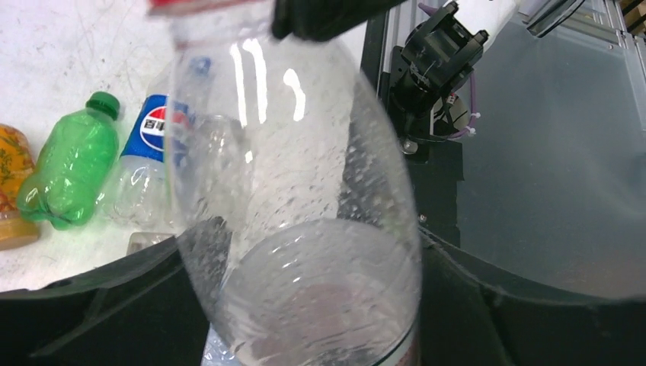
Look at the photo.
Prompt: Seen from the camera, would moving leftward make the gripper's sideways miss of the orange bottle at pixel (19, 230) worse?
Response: no

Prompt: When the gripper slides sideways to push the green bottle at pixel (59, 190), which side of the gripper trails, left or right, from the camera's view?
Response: right

